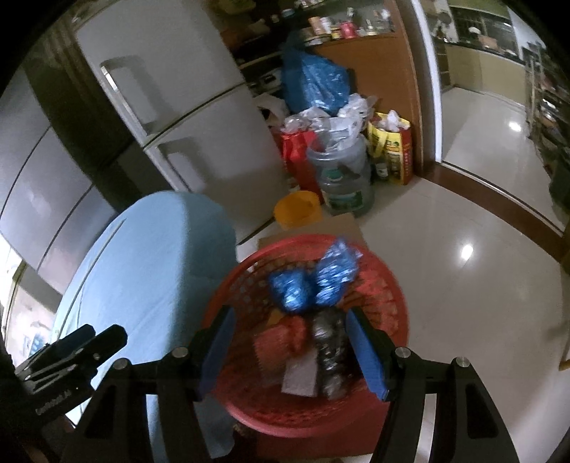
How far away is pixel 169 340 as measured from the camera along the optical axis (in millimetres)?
203

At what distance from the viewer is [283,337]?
257 millimetres

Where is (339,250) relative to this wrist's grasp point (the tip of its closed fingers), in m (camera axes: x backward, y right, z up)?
(-0.128, 0.060, 0.036)

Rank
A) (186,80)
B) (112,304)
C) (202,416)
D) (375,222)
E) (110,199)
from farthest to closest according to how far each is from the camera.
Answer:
1. (375,222)
2. (110,199)
3. (186,80)
4. (112,304)
5. (202,416)

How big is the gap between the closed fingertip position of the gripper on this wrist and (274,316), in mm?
209

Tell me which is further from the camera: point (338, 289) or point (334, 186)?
point (334, 186)

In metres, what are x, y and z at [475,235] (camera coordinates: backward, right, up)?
(-0.702, 0.825, 0.062)

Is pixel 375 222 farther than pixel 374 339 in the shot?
Yes

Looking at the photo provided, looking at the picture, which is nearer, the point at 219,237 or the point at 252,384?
the point at 252,384

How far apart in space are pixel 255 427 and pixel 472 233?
3.433 ft

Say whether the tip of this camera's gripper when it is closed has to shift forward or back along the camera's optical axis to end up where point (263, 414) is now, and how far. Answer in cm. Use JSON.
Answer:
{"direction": "forward", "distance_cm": 5.4}

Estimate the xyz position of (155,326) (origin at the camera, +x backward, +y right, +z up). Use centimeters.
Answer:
(-22.2, -16.4, -9.5)

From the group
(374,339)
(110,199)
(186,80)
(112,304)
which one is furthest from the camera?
(110,199)

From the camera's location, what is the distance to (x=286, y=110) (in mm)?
1081

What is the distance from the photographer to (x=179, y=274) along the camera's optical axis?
261 mm

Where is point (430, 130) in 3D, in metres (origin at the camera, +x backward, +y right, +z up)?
(-0.850, 0.751, 0.630)

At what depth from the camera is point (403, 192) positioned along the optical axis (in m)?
0.99

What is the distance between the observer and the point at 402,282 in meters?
0.73

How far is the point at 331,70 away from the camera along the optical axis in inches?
31.76

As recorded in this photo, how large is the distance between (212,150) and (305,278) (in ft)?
2.54

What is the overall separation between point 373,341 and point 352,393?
0.18 meters

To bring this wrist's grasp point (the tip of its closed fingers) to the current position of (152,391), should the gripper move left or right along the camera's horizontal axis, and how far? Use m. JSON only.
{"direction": "left", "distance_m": 0.054}

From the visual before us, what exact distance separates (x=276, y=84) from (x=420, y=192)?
3.386ft

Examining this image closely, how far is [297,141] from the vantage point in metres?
0.93

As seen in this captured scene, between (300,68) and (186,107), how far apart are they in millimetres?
666

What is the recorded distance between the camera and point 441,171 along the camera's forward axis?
98.1cm

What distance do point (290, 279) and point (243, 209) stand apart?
84.4cm
